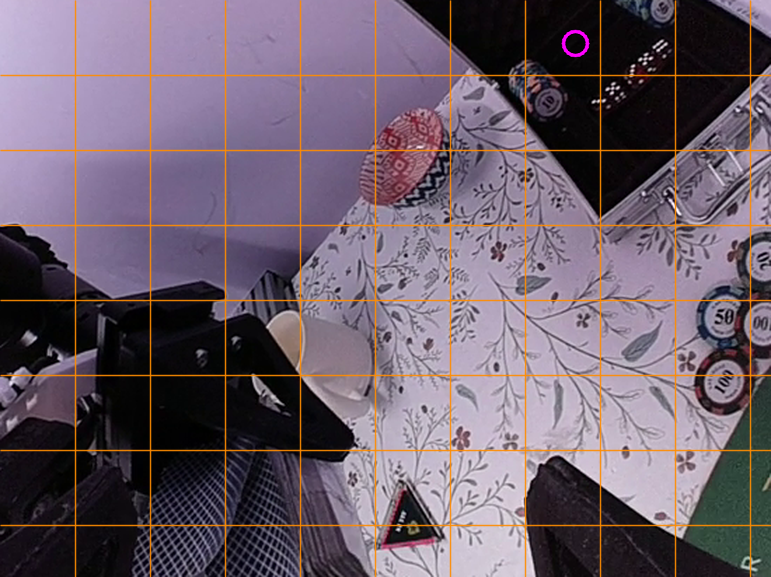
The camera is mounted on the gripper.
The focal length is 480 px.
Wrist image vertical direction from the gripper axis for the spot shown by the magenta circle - Up.
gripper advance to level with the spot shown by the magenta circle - 14.1 inches.
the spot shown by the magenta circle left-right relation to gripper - Right.
